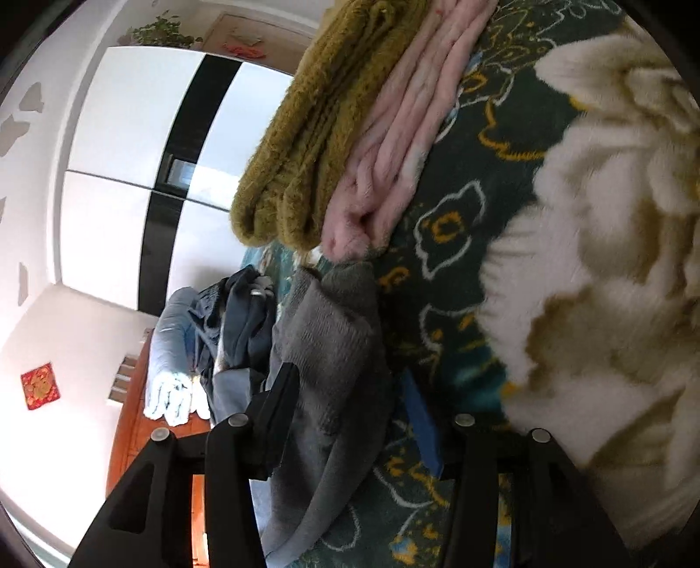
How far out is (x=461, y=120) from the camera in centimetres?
12.1

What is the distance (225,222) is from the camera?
1707 mm

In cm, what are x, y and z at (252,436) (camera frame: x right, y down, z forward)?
(-3.0, 4.3, 7.4)

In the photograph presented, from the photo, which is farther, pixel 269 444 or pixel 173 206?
pixel 173 206

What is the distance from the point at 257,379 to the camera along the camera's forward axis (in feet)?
1.201

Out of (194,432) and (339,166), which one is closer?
(339,166)

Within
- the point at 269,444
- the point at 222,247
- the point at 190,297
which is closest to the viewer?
the point at 269,444

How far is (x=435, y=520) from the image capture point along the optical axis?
84mm

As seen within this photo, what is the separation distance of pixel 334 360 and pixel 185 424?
158.4 cm

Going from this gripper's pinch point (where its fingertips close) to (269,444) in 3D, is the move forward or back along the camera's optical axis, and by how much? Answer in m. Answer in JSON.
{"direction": "back", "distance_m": 0.056}

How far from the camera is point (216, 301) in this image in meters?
0.480

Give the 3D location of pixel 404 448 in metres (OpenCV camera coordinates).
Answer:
(0.028, 0.073, 0.116)

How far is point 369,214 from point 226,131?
5.894 feet

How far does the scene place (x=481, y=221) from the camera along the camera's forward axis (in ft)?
0.338

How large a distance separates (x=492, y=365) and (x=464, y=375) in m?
0.014

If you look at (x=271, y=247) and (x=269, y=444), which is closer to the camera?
(x=269, y=444)

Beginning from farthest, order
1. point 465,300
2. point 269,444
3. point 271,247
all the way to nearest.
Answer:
1. point 271,247
2. point 465,300
3. point 269,444

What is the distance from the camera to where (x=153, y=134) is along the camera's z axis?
1188 mm

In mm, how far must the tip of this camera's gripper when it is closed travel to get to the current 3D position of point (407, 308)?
45

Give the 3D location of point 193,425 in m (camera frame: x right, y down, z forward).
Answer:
(-0.890, 0.718, 1.235)

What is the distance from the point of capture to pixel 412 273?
141mm

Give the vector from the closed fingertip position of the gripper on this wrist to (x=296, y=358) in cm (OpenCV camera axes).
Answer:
(-2.9, -0.6, 1.2)

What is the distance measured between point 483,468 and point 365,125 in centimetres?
18.4

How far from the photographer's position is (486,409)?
3.27 inches

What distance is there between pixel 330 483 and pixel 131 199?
2170 mm

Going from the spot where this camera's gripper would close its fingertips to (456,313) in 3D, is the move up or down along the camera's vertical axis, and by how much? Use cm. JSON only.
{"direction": "up", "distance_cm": 3.1}

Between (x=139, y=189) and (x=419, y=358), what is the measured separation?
2125 millimetres
